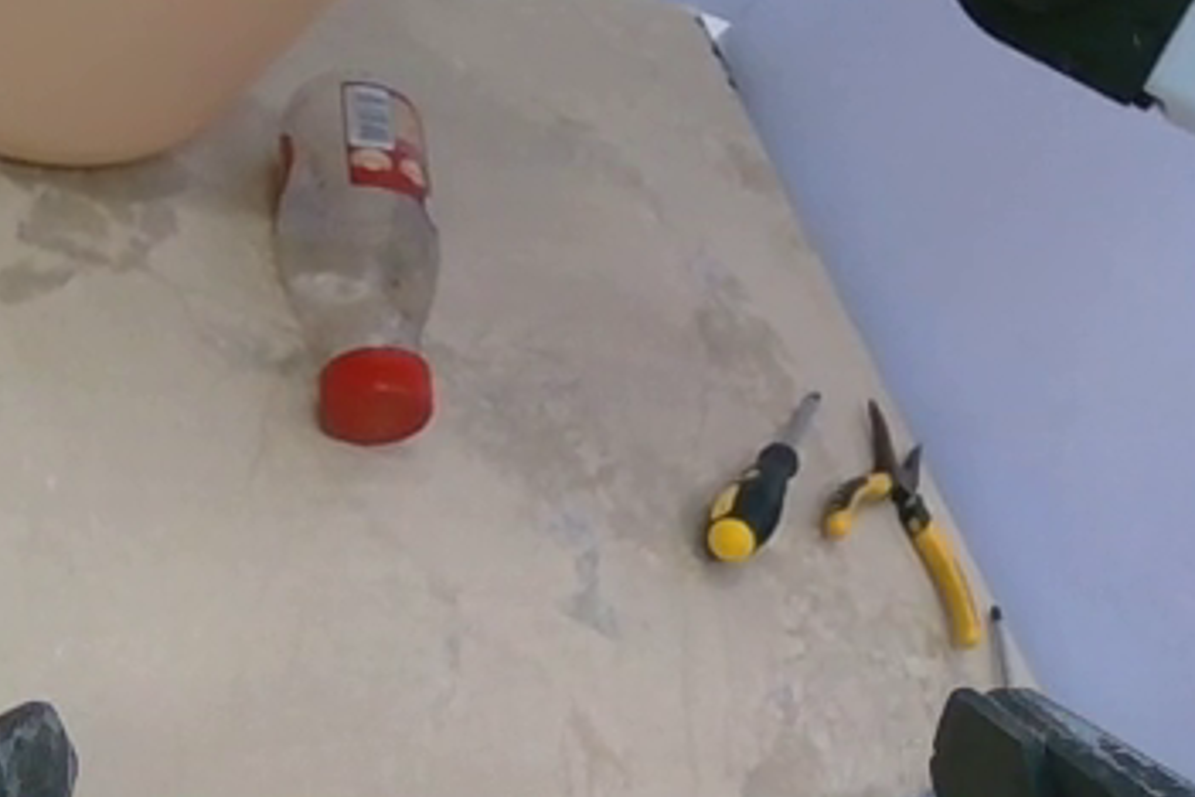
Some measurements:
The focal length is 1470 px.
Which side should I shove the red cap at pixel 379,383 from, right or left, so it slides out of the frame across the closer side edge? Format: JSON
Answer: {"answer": "right"}
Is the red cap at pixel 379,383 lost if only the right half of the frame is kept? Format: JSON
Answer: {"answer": "yes"}
